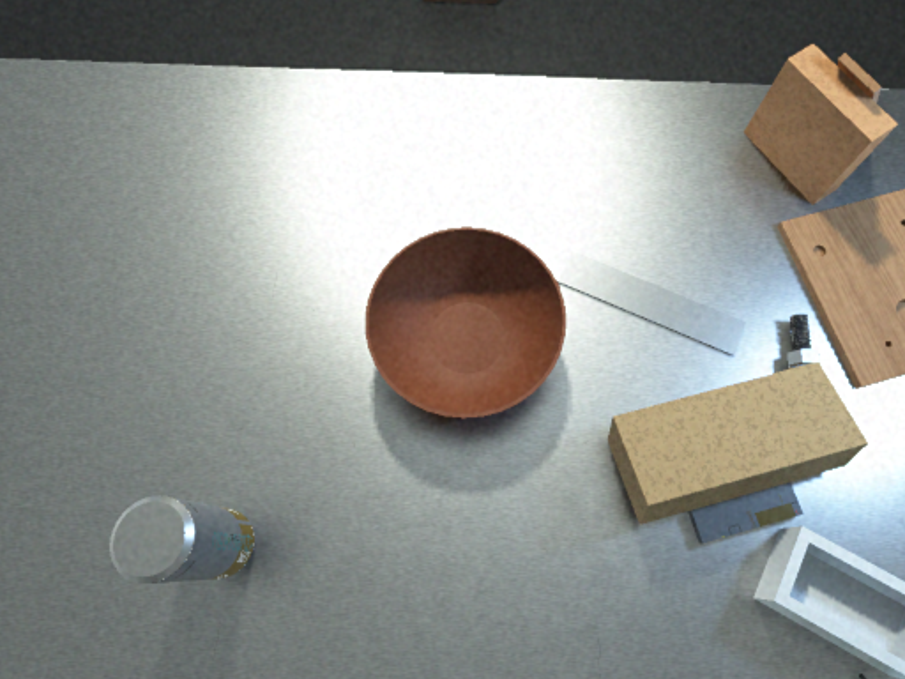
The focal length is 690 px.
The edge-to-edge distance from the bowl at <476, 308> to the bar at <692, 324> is 3.8 cm.
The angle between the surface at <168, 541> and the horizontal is 0 degrees.
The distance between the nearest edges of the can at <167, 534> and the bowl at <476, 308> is 15.3 cm.
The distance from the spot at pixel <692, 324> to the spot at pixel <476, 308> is 19.6 cm.
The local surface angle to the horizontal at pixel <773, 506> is 0 degrees.
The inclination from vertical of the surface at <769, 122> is 0 degrees.
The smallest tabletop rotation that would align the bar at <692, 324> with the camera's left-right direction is 26 degrees.
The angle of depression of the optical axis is 73 degrees.
